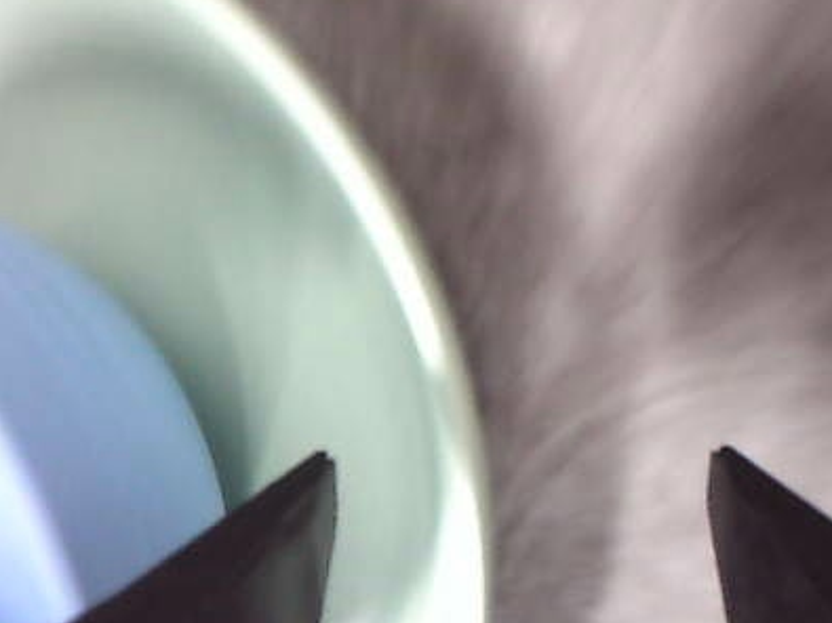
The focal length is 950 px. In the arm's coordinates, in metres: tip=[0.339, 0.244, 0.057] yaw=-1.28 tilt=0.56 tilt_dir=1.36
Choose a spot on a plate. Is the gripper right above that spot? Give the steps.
Plate: pixel (41, 68)
Going straight down, the gripper lands at: (618, 421)
Offset right in the image ≈ -0.114 m
Offset up in the image ≈ 0.056 m
Image right, in the arm's axes = (cos(yaw), sin(yaw)) = (cos(-1.28), sin(-1.28)) = (0.287, -0.958)
Image up, in the arm's axes = (-sin(yaw), cos(yaw)) = (0.958, 0.287)
Move = offset right × image right + offset up × image up = -0.114 × (0.287, -0.958) + 0.056 × (0.958, 0.287) = (0.021, 0.125) m
Goal = tip + move = (0.339, 0.244) + (0.021, 0.125) = (0.360, 0.369) m
Length of the move = √(0.021² + 0.125²) = 0.127 m
Lined up (within 0.02 m)? 0.127 ≥ 0.02, so no
